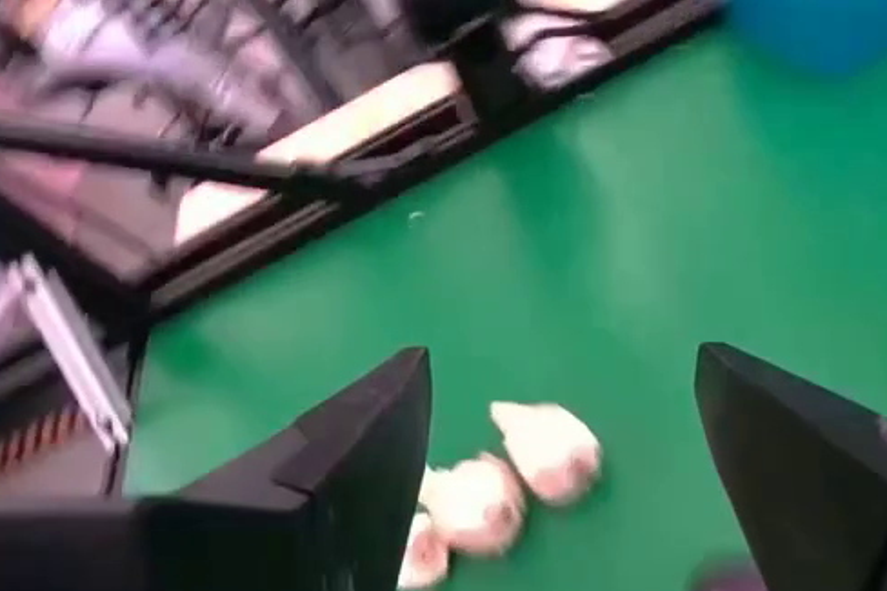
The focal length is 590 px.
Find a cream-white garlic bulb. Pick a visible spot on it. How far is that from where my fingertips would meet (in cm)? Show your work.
Where the fingertips would meet: pixel (556, 378), depth ≈ 10.9 cm
Cream-white garlic bulb: pixel (549, 440), depth ≈ 27.6 cm
Ahead = object depth - fingertip depth = 27.6 - 10.9 = 16.7 cm
Right of the fingertips ≈ 1.3 cm
Down from the fingertips ≈ 5.8 cm
Total distance = sqrt(ahead^2 + right^2 + down^2) = sqrt(16.7^2 + 1.3^2 + 5.8^2) = 17.7 cm
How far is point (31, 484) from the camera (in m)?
0.449
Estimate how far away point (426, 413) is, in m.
0.105
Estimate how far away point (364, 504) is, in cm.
7.7
